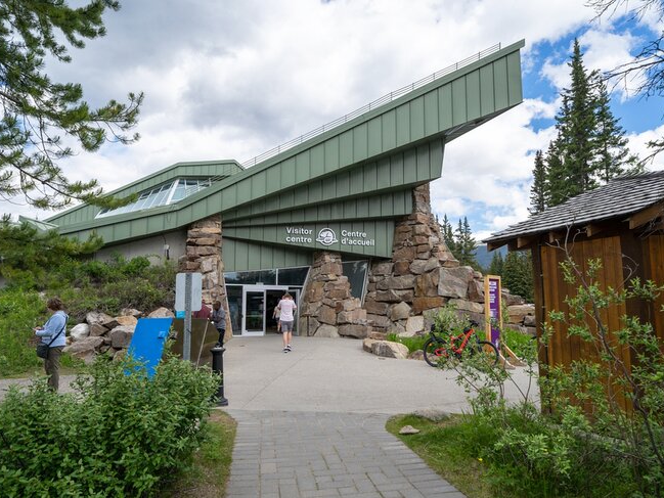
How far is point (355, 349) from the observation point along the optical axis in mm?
13995

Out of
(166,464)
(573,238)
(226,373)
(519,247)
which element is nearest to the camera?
(166,464)

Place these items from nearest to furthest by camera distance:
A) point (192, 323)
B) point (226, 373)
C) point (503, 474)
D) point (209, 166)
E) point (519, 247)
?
point (503, 474)
point (519, 247)
point (192, 323)
point (226, 373)
point (209, 166)

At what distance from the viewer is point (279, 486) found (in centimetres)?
385

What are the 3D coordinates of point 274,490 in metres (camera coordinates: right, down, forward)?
(-0.46, 1.95, 3.78)

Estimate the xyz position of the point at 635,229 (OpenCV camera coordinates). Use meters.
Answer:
(3.22, -0.21, 4.85)

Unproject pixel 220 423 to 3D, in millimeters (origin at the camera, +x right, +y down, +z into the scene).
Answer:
(-1370, 2152, 5756)

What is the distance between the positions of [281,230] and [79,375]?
14542 mm

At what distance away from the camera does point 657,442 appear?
3210 mm

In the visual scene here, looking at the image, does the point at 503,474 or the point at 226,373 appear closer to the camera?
the point at 503,474

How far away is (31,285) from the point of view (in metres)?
5.84

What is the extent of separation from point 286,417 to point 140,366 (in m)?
2.82

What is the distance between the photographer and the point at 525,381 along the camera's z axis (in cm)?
931

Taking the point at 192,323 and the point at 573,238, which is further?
the point at 192,323

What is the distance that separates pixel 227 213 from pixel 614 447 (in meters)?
15.4

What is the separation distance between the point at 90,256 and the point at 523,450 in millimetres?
16481

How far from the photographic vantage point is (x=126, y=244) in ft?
57.3

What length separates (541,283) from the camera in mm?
5995

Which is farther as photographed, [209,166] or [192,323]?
[209,166]

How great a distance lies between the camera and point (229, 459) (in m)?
4.50

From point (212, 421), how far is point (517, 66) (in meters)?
17.0

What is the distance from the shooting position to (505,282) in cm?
3582

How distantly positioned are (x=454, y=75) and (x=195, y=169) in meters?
15.8
